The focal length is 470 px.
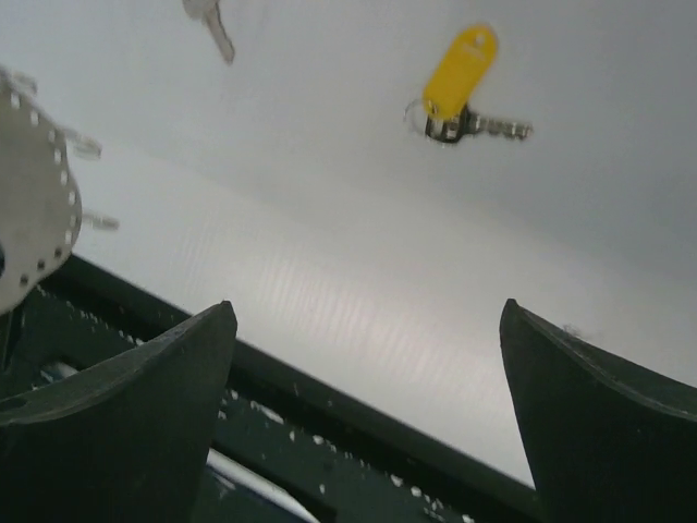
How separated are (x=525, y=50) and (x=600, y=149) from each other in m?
0.061

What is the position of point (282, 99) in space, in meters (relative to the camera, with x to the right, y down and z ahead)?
(-0.038, -0.093, 0.272)

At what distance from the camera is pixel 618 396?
77mm

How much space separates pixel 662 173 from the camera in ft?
0.705

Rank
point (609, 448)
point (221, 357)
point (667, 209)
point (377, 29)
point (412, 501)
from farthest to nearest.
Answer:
point (412, 501) > point (377, 29) > point (667, 209) > point (221, 357) > point (609, 448)

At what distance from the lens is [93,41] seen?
12.20 inches

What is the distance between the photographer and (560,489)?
10.0cm

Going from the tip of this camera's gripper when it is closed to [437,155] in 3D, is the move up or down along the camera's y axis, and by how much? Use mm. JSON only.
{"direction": "up", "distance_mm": 73}

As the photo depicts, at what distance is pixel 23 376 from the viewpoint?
14.52 inches

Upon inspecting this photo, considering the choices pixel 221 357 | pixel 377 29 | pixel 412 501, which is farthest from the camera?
pixel 412 501

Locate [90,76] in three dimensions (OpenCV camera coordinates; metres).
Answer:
(-0.169, -0.121, 0.314)

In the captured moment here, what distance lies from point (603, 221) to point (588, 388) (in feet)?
0.548

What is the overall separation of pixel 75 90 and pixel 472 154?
0.265 meters

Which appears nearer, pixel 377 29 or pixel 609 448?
pixel 609 448

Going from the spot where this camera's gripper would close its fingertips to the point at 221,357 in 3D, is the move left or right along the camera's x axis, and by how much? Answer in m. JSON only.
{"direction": "left", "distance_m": 0.042}

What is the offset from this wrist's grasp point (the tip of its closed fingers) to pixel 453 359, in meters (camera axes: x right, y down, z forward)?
(0.054, 0.038, 0.112)

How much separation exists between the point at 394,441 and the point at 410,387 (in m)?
0.038

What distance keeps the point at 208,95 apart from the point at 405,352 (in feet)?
0.636

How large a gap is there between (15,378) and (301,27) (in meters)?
0.337

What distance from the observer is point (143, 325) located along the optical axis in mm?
333

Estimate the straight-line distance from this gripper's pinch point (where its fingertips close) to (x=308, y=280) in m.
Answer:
0.138

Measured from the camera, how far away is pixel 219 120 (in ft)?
0.943

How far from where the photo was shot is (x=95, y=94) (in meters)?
0.315

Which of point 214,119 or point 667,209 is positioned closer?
point 667,209

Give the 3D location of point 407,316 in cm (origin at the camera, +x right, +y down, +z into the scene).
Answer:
(3.4, 3.1, 26.7)

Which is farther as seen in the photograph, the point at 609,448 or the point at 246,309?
the point at 246,309

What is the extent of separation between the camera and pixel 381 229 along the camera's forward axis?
264mm
